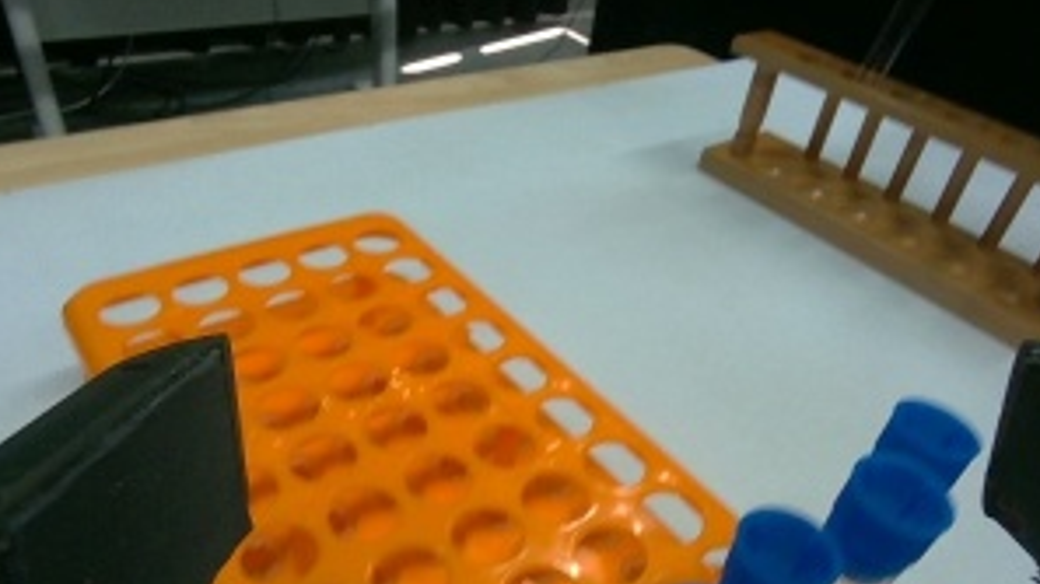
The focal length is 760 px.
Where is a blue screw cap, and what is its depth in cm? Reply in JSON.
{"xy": [891, 519], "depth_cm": 11.9}
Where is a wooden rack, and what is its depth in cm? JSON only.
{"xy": [954, 264], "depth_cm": 40.6}
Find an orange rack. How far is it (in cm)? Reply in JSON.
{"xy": [484, 522], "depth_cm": 19.9}
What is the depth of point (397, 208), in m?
0.408
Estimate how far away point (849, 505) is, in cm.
12.2
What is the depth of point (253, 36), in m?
2.140
